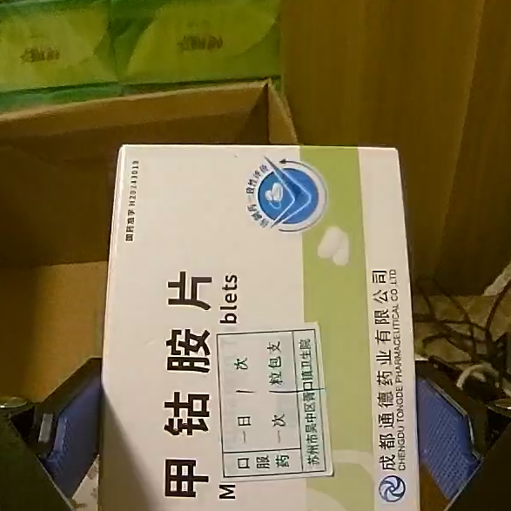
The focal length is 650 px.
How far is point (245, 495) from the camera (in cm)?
11.8
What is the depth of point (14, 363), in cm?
39.2
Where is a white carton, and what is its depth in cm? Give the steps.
Location: (258, 378)
Opposite edges: (103, 352), (413, 358)
Size in pixels = sqrt((413 - 103)^2 + (358 - 352)^2) = 310 px
True size ≈ 6.3 cm
Depth = focal length * true size / size in pixels = 650 * 6.3 / 310 = 13.2 cm
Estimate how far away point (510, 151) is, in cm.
88.1
